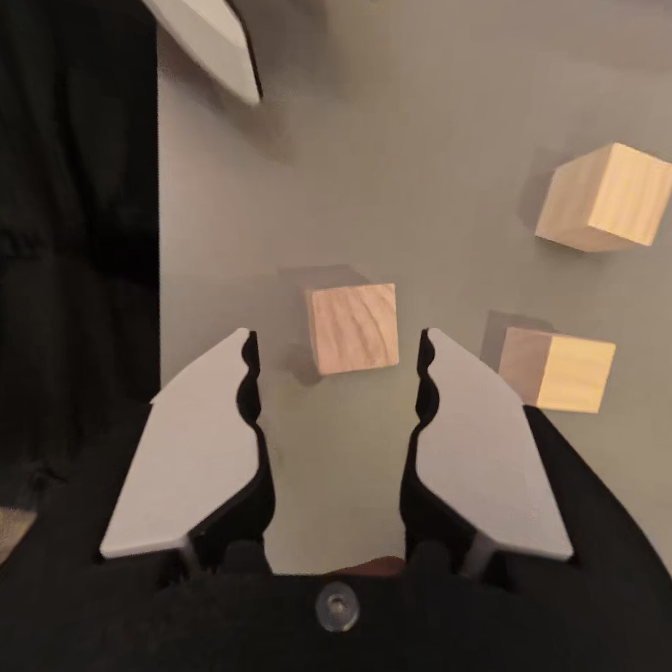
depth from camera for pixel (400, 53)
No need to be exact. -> 19 centimeters
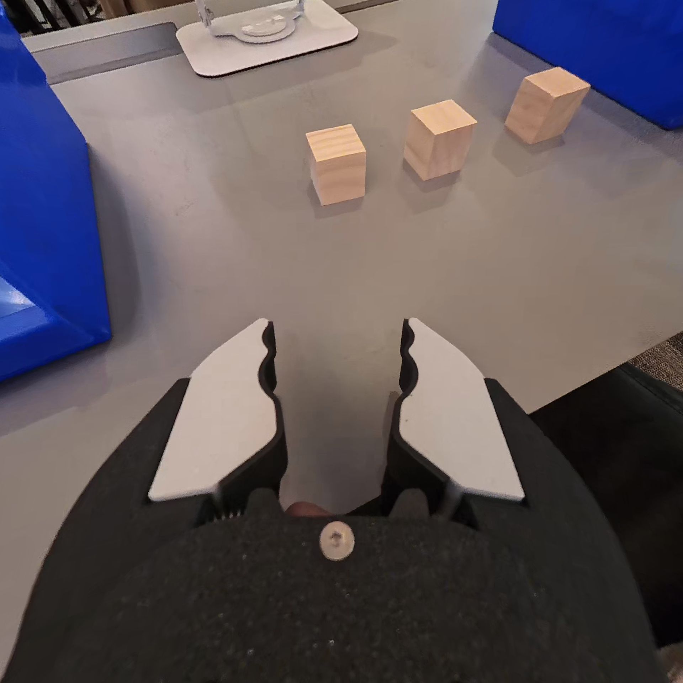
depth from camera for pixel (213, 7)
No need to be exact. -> 45 centimeters
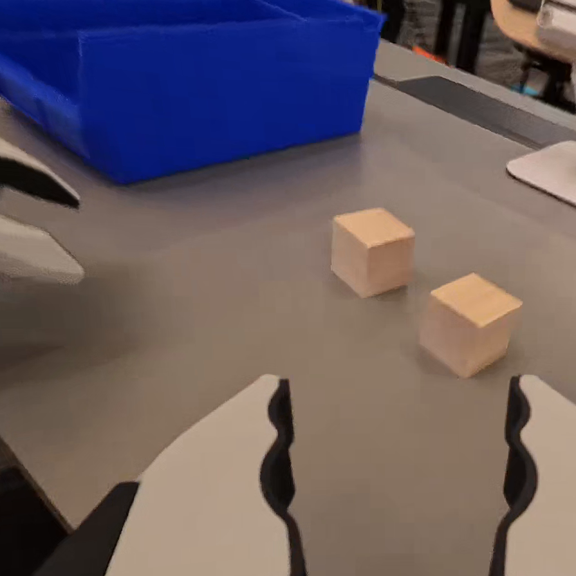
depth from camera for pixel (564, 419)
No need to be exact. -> 9 centimeters
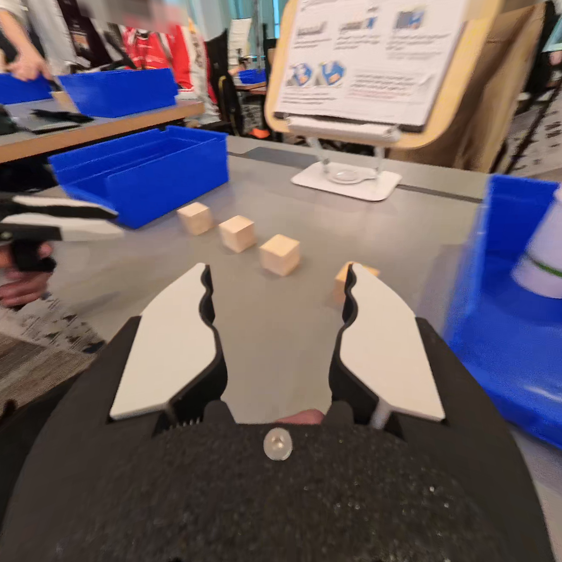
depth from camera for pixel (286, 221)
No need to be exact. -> 45 centimeters
